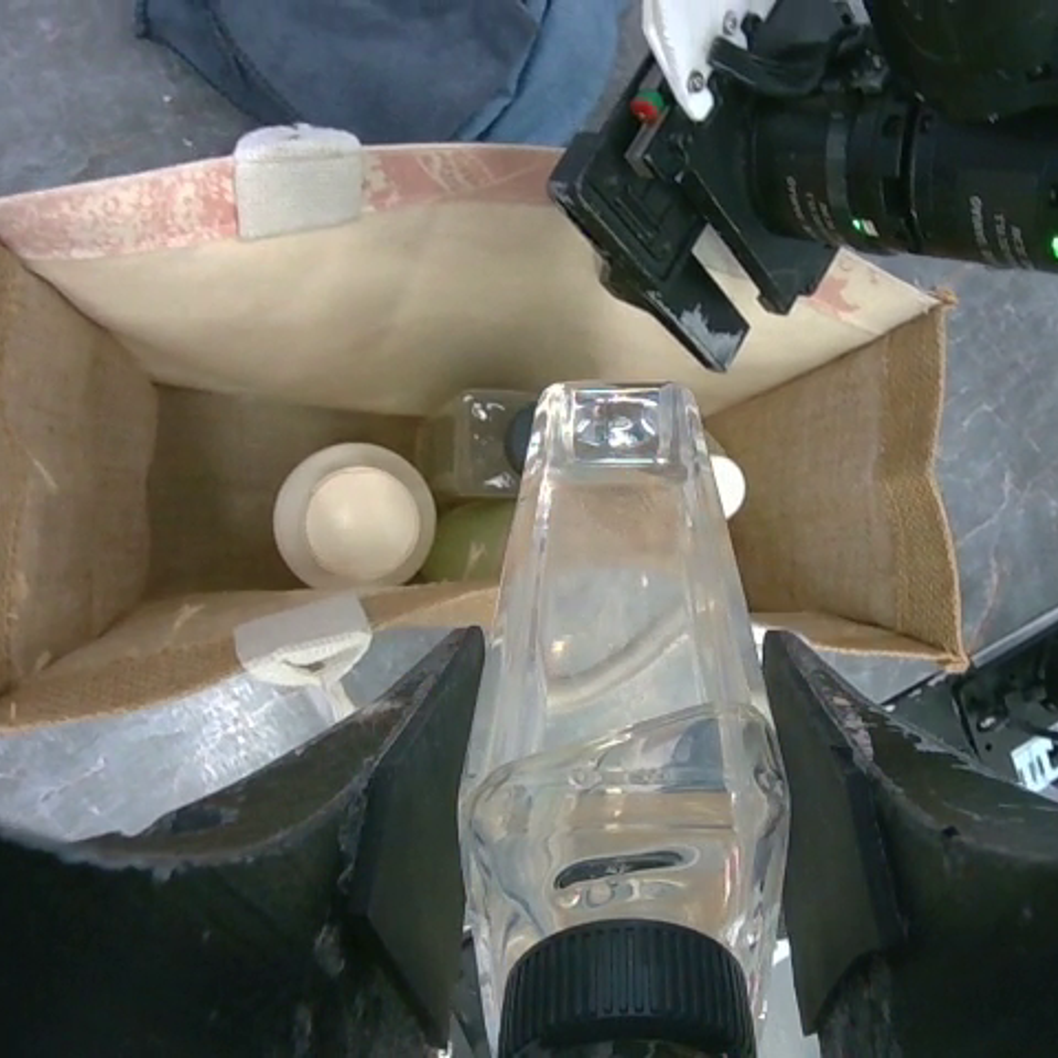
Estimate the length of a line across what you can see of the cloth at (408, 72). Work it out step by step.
Physical size ≈ 22.4 cm
Edge pixels: (197, 72), (609, 72)
Size in the image = 609 - 197 = 412 px
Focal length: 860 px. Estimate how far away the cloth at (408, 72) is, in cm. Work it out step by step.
Distance = focal length * physical size / size in the image = 860 * 22.4 / 412 = 46.8 cm
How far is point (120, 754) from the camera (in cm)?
46.2
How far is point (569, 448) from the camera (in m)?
0.178
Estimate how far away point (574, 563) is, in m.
0.151
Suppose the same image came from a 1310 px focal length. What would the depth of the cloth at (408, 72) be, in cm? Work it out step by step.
Distance = focal length * physical size / size in the image = 1310 * 22.4 / 412 = 71.2 cm
